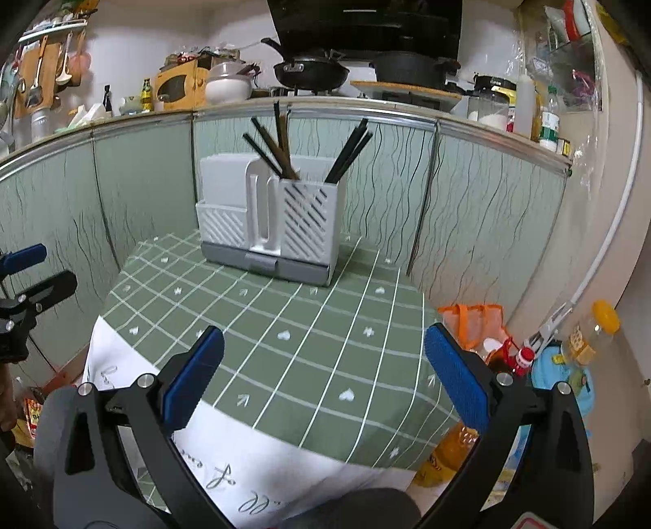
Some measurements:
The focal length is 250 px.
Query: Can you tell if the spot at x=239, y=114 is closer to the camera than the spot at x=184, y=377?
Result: nope
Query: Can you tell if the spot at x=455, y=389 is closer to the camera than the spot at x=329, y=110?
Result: yep
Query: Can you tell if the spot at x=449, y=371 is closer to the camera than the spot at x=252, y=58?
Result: yep
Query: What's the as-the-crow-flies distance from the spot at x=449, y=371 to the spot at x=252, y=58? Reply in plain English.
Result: Around 171.0 centimetres, point to point.
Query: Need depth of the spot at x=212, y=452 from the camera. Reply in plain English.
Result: That's 16.2 centimetres.
